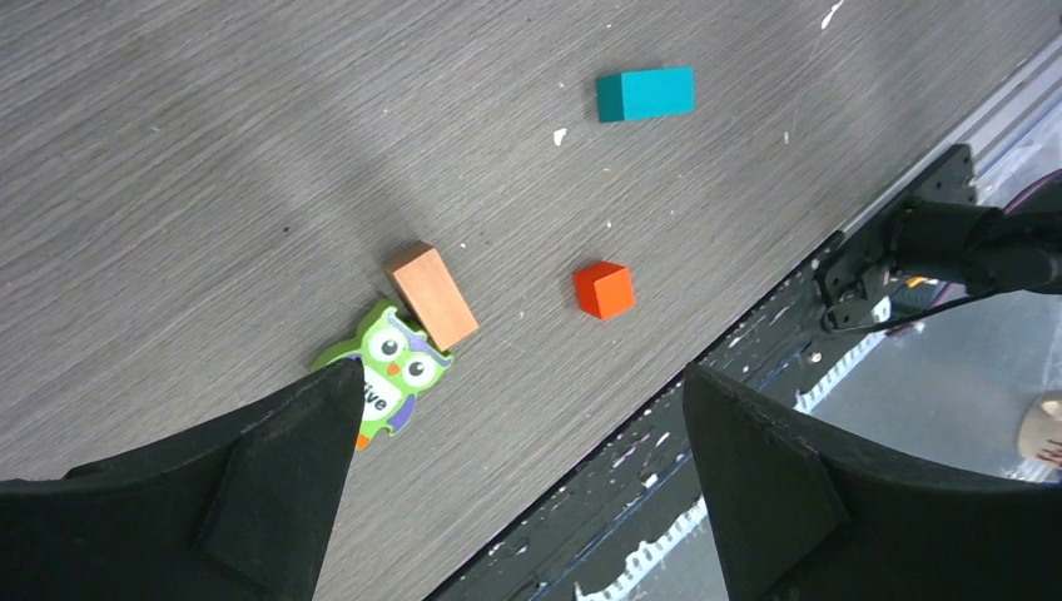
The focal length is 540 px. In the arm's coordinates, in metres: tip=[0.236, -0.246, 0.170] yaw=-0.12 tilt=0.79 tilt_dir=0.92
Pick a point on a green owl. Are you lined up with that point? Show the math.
Green owl: at (403, 362)
Going straight down, the gripper lands at: (405, 289)
Gap right in the image ≈ -0.001 m
Gap up in the image ≈ -0.039 m
Image right, in the arm's axes = (cos(yaw), sin(yaw)) = (cos(-0.12), sin(-0.12)) = (0.993, -0.120)
Image up, in the arm's axes = (-sin(yaw), cos(yaw)) = (0.120, 0.993)
Move = gap right · image right + gap up · image up = -0.001 · (0.993, -0.120) + (-0.039) · (0.120, 0.993) = (-0.006, -0.039) m
New position = tip + move = (0.236, -0.246) + (-0.006, -0.039) = (0.230, -0.285) m
Length of the move = √((-0.006)² + (-0.039)²) = 0.039 m
Lined up (within 0.02 m)? 0.039 ≥ 0.02, so no
